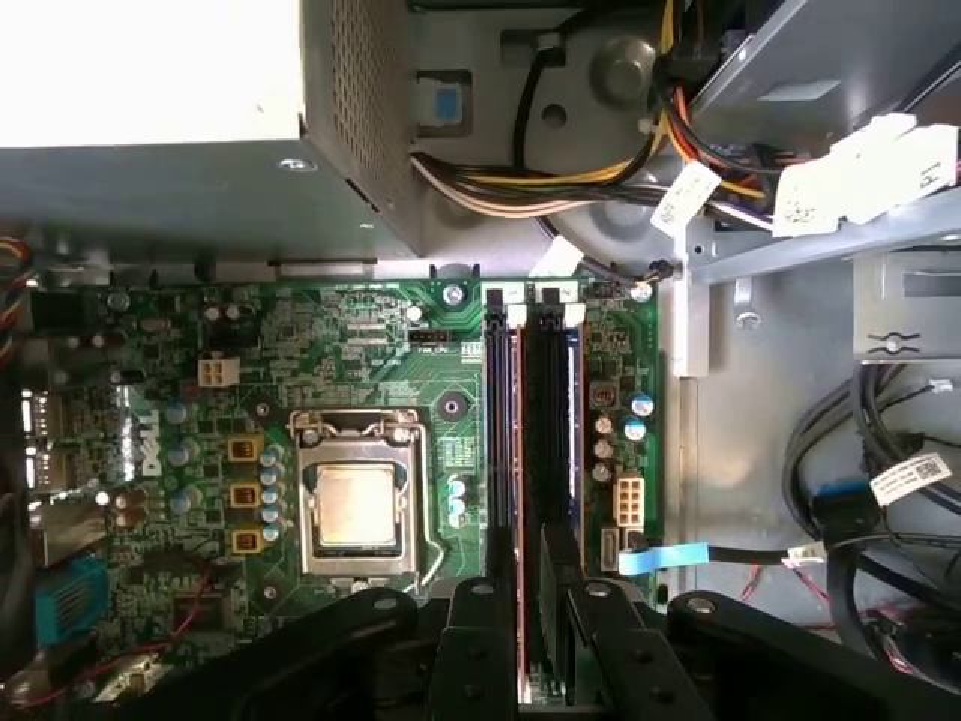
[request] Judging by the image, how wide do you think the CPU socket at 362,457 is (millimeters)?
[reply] 48 millimeters
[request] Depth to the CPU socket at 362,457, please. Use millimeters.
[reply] 231 millimeters
